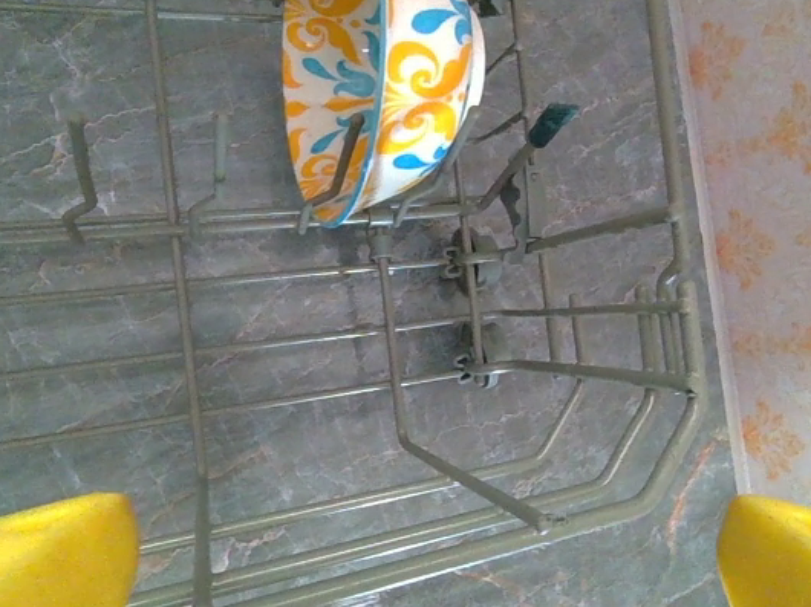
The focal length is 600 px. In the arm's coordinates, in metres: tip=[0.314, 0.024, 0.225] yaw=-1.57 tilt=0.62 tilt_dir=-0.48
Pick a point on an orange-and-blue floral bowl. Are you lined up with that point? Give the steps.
Orange-and-blue floral bowl: at (383, 40)
Going straight down, the gripper lands at: (295, 406)
Offset right in the picture ~ 0.008 m
Offset up in the picture ~ 0.115 m
Picture right, in the arm's axes = (cos(yaw), sin(yaw)) = (cos(-1.57), sin(-1.57)) = (0.001, -1.000)
Picture up, in the arm's axes = (-sin(yaw), cos(yaw)) = (1.000, 0.001)
Move = offset right * picture right + offset up * picture up = 0.008 * (0.001, -1.000) + 0.115 * (1.000, 0.001) = (0.115, -0.008) m
New position = tip + move = (0.314, 0.024) + (0.115, -0.008) = (0.429, 0.016) m
Length of the move = sqrt(0.115**2 + (-0.008)**2) = 0.115 m
Lined up (within 0.02 m)? 0.115 >= 0.02, so no
